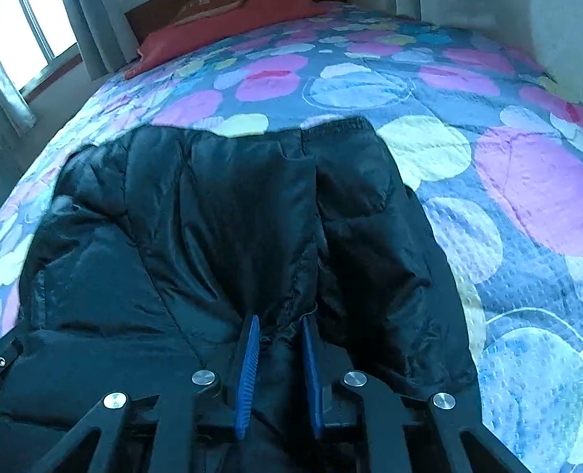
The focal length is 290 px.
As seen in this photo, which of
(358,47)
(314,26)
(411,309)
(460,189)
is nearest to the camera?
(411,309)

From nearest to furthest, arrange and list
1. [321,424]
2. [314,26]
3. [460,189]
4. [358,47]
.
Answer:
[321,424]
[460,189]
[358,47]
[314,26]

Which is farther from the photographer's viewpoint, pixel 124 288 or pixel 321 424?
pixel 124 288

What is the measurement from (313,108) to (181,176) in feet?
0.814

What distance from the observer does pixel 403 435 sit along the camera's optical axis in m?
0.052

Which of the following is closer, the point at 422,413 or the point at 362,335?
the point at 422,413

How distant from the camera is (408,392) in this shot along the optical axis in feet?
0.329

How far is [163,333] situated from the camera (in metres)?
0.135

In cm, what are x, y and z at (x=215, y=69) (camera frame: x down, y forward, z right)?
(-41.4, 61.1, -18.1)

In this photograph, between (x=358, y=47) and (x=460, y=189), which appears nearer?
(x=460, y=189)

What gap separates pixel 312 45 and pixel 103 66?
147.4cm

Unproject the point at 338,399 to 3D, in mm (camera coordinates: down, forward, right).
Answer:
(44, 70, 13)

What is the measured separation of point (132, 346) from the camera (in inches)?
5.19

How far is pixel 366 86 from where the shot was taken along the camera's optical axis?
365mm

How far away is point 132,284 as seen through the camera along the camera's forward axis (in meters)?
0.144

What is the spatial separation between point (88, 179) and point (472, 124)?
0.368 meters

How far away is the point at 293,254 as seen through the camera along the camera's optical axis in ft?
0.439

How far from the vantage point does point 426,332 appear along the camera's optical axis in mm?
114

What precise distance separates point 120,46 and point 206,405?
1890 millimetres

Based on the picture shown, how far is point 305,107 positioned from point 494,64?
0.397 meters

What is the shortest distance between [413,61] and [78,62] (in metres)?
1.981

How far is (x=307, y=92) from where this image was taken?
1.272 ft

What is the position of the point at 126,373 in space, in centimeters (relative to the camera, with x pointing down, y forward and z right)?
(7.1, 12.1, -8.6)
